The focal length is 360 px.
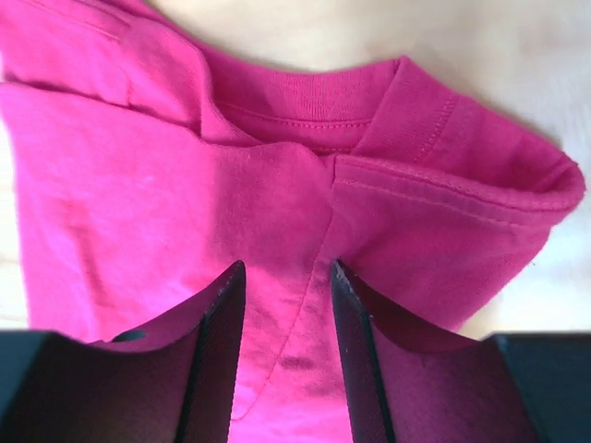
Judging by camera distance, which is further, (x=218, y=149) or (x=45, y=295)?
(x=45, y=295)

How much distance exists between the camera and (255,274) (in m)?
0.155

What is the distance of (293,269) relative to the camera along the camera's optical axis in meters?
0.148

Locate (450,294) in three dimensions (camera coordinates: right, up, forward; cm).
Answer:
(5.8, -2.7, 12.9)

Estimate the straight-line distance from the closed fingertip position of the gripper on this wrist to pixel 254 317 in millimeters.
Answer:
32

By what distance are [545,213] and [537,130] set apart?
0.083 ft

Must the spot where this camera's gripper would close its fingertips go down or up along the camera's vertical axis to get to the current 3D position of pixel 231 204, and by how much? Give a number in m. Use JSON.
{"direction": "up", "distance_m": 0.027}

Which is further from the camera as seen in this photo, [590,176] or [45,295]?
[45,295]

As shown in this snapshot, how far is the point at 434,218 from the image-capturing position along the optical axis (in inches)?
4.78

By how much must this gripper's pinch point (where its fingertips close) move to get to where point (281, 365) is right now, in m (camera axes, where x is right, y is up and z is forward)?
(-0.004, -0.048, 0.018)

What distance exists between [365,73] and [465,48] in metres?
0.030

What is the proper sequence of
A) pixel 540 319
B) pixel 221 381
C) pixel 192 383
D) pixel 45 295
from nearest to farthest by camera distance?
pixel 192 383 → pixel 221 381 → pixel 540 319 → pixel 45 295

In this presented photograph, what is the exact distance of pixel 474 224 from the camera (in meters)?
0.116

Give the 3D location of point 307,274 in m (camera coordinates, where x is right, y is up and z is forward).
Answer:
(0.006, -0.022, 0.147)

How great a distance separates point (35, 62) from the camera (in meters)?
0.161

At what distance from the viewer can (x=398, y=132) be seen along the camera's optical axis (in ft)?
0.387

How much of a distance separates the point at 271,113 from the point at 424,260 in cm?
7.6

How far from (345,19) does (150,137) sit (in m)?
0.092

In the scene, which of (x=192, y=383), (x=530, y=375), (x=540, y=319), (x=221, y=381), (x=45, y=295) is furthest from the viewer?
(x=45, y=295)

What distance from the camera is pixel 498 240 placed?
11.6cm

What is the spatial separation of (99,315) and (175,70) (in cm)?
14.9

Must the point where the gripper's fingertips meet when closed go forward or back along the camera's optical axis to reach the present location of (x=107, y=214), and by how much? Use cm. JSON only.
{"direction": "forward", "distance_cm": 3.1}

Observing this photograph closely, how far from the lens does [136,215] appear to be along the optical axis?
0.569ft

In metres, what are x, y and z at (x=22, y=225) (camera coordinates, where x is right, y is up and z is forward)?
(-0.156, -0.003, 0.205)

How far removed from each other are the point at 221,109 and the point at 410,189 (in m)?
0.076

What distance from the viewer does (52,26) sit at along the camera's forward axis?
0.491 ft
